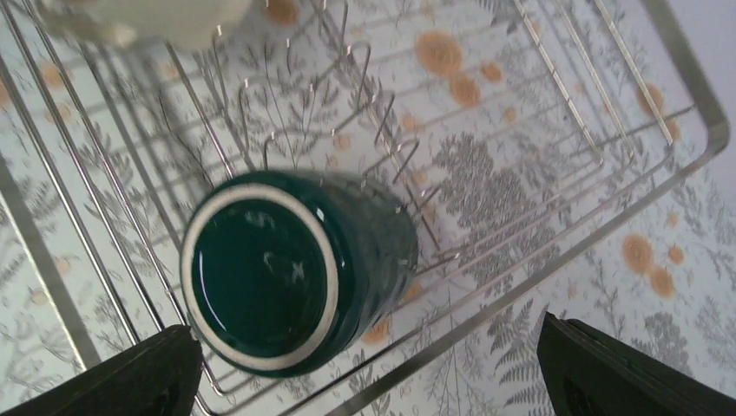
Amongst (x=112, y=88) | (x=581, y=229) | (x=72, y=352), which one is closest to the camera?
(x=72, y=352)

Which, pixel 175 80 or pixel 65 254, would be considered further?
pixel 175 80

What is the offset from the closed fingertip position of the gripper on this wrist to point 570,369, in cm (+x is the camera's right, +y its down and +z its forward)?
(4.5, 0.3, -0.9)

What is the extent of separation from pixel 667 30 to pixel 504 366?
440mm

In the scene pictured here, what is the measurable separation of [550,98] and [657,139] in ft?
0.482

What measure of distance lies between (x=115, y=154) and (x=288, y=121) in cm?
11.8

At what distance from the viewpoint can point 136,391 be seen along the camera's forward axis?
7.3 centimetres

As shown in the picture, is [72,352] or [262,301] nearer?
[262,301]

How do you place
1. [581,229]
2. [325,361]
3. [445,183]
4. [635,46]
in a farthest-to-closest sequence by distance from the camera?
[635,46] > [581,229] > [445,183] > [325,361]

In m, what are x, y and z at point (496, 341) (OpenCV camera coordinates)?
(0.105, 0.107, 0.307)

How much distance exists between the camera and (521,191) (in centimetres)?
34.0

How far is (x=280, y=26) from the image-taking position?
0.971 feet

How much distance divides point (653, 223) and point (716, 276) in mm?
100

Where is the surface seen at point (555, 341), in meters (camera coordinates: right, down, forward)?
(0.047, 0.033, 0.093)

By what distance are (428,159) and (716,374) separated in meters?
0.373

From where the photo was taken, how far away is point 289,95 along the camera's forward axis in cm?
28.9

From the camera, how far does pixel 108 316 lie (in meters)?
0.229

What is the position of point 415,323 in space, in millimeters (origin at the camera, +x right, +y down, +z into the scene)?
(35, 87, 289)

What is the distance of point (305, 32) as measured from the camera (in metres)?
0.302

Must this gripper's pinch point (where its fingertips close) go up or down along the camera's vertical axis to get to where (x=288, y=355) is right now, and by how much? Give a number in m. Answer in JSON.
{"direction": "down", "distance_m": 0.019}

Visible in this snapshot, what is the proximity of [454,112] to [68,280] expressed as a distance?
0.310 m

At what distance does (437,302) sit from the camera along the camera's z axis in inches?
11.70

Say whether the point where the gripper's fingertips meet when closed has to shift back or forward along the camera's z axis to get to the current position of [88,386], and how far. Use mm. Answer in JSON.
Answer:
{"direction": "back", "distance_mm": 32}

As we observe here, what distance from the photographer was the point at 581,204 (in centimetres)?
35.9

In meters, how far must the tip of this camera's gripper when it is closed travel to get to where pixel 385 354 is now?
0.197

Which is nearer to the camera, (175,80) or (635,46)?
(175,80)

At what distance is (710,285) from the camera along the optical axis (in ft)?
1.295
